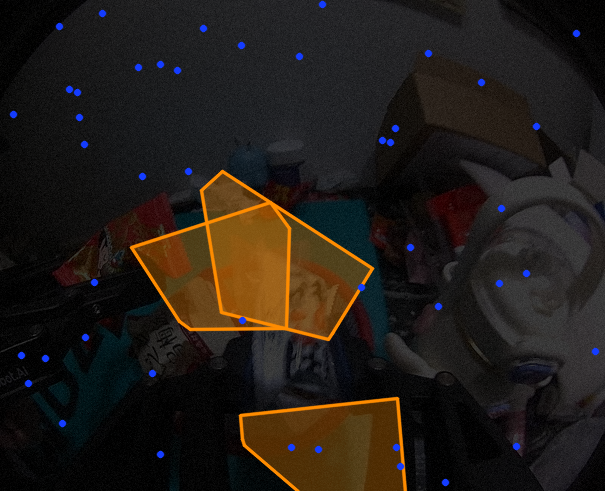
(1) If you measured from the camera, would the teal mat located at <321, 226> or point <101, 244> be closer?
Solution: point <101, 244>
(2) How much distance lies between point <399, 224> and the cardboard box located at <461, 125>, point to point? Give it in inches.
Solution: about 7.6 inches
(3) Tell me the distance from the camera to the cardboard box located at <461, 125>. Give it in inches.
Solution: about 7.2 inches
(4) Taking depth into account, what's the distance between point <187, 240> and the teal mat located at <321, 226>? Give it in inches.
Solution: about 9.1 inches
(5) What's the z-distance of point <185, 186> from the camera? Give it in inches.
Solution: about 20.0 inches
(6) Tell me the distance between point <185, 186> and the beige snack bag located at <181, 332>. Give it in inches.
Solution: about 19.6 inches
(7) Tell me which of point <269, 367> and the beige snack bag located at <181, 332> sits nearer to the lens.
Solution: point <269, 367>
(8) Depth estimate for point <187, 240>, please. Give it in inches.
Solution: about 14.8 inches
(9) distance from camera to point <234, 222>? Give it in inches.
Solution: about 15.4 inches
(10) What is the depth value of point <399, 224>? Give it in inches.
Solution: about 13.8 inches
